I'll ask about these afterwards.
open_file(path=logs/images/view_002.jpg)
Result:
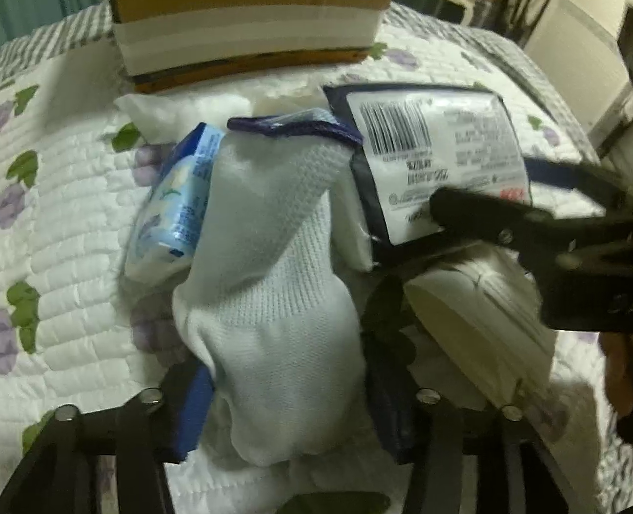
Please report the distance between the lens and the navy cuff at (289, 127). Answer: 3.4 inches.
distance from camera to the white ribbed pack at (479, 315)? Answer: 5.0 inches.
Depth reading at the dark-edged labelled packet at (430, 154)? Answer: 4.8 inches.
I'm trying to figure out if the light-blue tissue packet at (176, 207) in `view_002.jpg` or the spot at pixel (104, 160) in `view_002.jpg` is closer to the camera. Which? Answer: The light-blue tissue packet at (176, 207) in `view_002.jpg`.
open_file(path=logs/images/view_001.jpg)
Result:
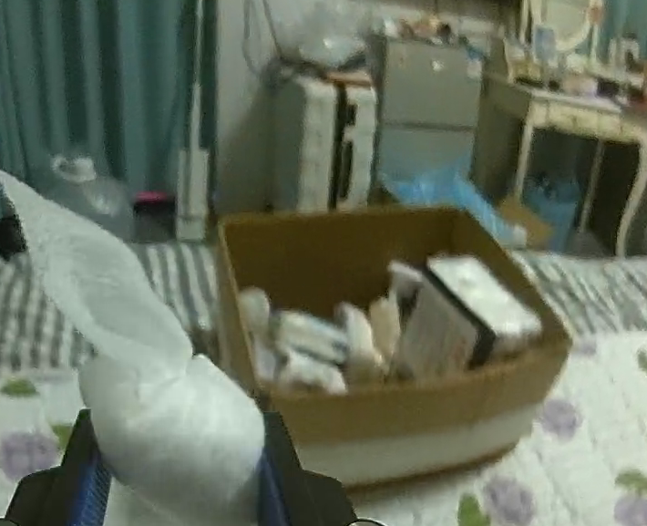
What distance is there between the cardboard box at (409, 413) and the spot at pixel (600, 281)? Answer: 20.2 inches.
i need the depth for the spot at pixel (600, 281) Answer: 27.8 inches.
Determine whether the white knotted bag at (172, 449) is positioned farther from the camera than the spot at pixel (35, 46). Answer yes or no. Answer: No.
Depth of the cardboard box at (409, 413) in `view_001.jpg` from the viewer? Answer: 12.6 inches.
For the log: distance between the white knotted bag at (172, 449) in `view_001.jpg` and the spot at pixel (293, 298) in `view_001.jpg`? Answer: 15.5 inches.
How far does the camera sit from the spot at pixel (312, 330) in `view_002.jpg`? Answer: 3.8 inches.
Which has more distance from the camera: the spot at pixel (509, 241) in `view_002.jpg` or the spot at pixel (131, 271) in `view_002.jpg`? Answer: The spot at pixel (131, 271) in `view_002.jpg`.
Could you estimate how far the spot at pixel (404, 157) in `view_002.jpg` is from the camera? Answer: 4.7 inches.
